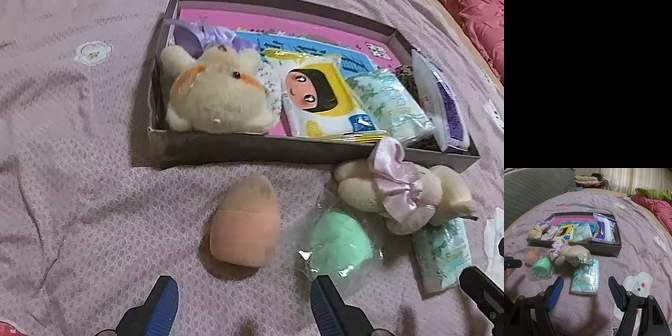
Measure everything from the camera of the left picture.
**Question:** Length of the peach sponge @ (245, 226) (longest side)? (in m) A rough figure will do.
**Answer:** 0.05 m.

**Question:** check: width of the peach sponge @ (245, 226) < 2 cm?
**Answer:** No.

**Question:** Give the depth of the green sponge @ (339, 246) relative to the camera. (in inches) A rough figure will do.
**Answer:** 6 in.

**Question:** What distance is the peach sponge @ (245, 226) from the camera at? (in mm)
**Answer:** 147 mm.

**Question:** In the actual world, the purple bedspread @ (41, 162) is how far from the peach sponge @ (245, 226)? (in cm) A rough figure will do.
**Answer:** 14 cm.

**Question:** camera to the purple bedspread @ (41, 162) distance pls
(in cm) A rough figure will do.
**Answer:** 15 cm.

